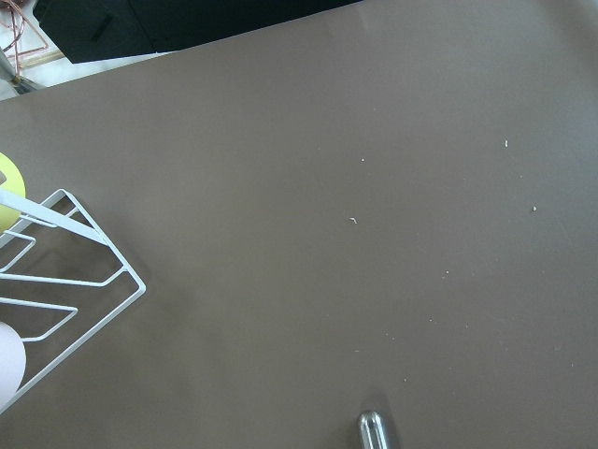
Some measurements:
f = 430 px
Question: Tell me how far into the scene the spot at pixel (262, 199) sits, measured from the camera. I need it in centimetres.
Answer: About 43.4 centimetres.

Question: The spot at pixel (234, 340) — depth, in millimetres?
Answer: About 404 millimetres.

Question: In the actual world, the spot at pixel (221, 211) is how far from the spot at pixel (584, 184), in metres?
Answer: About 0.363 metres.

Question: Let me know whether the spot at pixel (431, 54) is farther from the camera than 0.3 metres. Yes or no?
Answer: Yes.

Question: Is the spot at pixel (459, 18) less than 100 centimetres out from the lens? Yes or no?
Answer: Yes.

